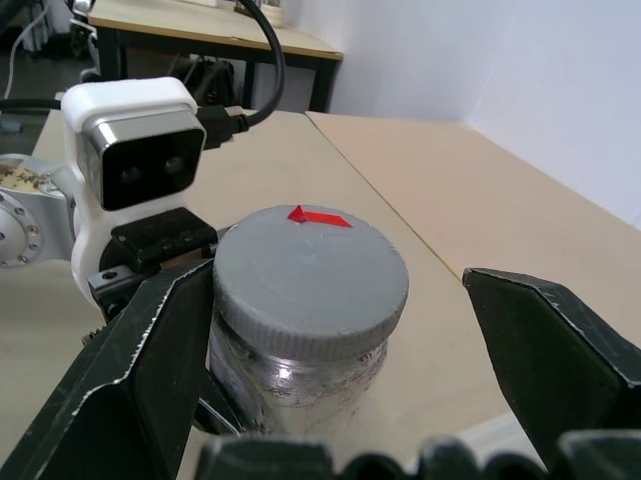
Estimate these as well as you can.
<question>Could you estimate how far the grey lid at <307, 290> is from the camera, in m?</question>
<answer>0.087 m</answer>
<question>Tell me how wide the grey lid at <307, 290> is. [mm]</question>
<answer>46 mm</answer>
